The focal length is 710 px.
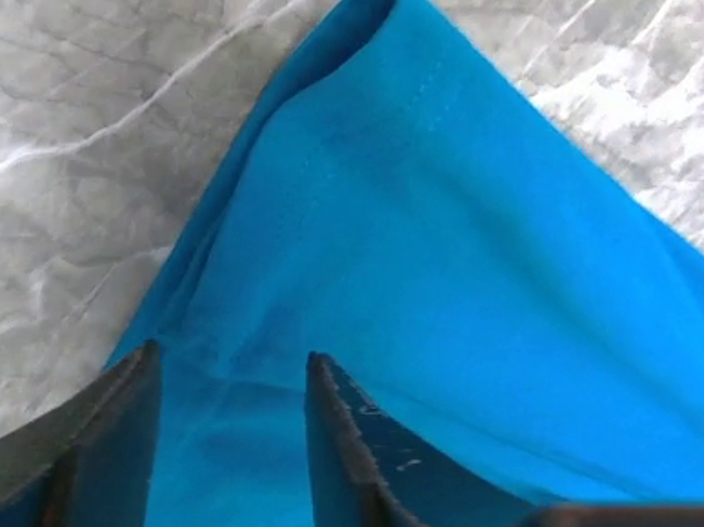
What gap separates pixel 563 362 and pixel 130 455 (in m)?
0.135

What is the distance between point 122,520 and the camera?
10.6 centimetres

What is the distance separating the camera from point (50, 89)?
0.136 metres

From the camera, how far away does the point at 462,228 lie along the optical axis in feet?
0.587

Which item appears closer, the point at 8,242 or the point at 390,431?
the point at 390,431

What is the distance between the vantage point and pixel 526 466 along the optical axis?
21.9 centimetres

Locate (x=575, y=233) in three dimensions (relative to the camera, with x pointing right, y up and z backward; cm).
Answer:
(5.6, 0.7, -19.0)

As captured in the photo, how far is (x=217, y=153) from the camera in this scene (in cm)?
15.4

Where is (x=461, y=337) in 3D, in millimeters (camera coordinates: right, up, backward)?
(28, -20, -193)

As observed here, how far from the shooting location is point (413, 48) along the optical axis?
156mm

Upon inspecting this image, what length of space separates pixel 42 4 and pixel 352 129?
68 mm

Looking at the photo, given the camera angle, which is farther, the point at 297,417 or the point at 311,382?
the point at 297,417

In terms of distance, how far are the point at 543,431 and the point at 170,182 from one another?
13.2 cm

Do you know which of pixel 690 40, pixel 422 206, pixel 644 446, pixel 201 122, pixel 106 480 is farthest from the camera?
pixel 644 446

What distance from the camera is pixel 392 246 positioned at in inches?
6.91

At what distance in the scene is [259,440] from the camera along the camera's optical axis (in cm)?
18.3

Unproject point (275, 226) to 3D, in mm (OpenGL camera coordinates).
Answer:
(-18, 8, -162)

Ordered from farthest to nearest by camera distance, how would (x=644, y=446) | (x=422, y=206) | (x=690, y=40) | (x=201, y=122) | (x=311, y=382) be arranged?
1. (x=644, y=446)
2. (x=690, y=40)
3. (x=422, y=206)
4. (x=201, y=122)
5. (x=311, y=382)

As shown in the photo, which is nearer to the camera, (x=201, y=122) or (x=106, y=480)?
(x=106, y=480)

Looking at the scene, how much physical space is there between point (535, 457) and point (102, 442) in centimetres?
15.8

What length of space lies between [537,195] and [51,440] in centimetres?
13.1

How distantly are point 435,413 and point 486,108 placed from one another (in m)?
0.083

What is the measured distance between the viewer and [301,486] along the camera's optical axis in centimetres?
19.4
